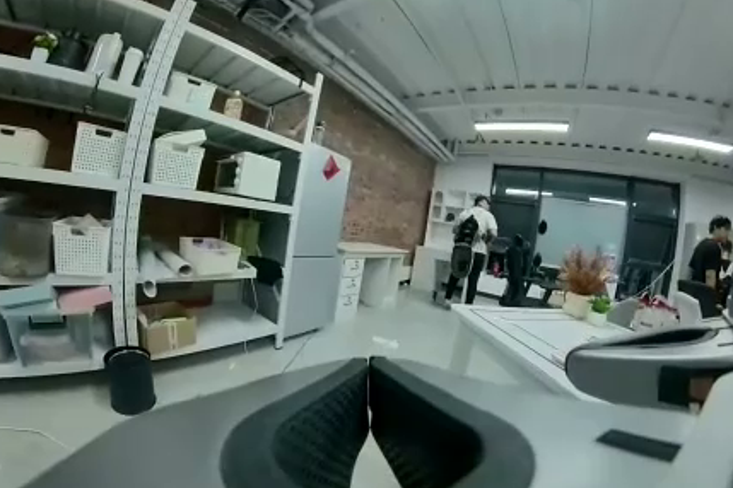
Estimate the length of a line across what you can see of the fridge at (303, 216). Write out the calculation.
True size ~ 144.3 cm
Edges: (292, 335), (311, 145)
Apparent size = sqrt((311 - 292)**2 + (335 - 145)**2) = 191 px
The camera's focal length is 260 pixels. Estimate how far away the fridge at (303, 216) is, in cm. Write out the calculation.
Depth = focal length * true size / apparent size = 260 * 144.3 / 191 = 196.4 cm
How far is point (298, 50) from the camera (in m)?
2.06
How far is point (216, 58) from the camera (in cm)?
126.7
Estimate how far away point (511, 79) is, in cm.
244.1
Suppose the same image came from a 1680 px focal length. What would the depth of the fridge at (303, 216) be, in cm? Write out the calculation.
Depth = focal length * true size / apparent size = 1680 * 144.3 / 191 = 1269.2 cm
